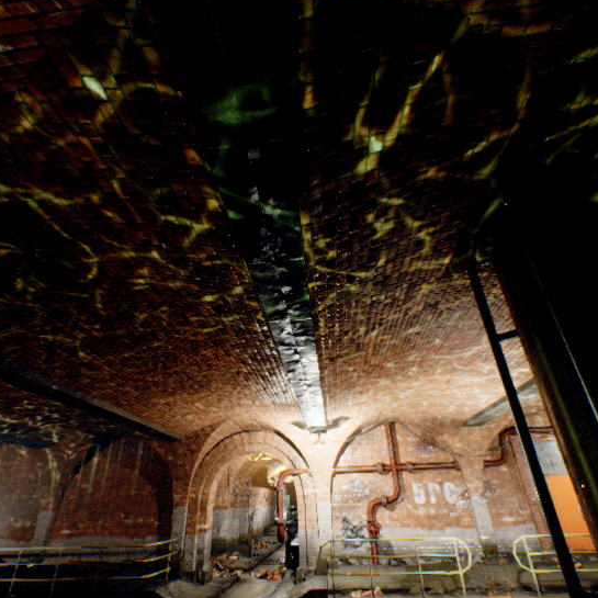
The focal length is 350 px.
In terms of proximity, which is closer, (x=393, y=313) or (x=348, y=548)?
(x=393, y=313)

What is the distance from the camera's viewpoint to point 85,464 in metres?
13.0

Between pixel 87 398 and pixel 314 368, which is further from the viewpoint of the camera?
pixel 87 398

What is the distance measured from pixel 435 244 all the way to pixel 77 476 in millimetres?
15148

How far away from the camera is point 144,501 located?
477 inches

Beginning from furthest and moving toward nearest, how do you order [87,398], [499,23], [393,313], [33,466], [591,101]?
1. [33,466]
2. [87,398]
3. [393,313]
4. [591,101]
5. [499,23]

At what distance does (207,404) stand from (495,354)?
26.0 ft

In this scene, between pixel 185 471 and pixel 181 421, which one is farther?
pixel 185 471

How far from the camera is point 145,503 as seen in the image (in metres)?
12.1

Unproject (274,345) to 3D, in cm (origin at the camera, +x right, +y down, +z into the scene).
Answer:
(-38, 75, 550)

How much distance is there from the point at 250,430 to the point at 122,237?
11015mm

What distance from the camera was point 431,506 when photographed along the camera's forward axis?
11.3 meters

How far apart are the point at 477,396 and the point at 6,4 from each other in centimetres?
1030

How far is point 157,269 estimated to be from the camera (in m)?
4.08

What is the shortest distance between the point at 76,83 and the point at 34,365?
17.9 feet

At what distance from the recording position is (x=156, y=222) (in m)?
3.33

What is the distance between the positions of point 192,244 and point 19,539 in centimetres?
1522

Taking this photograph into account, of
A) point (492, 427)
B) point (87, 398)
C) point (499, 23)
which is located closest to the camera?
point (499, 23)

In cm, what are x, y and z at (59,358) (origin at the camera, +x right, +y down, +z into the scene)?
(-413, 104, 593)

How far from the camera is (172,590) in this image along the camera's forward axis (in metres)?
9.36

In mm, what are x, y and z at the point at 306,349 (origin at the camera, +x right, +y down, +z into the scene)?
(114, 783, 5290)

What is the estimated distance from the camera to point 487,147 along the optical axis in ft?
9.75

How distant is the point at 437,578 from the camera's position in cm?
931
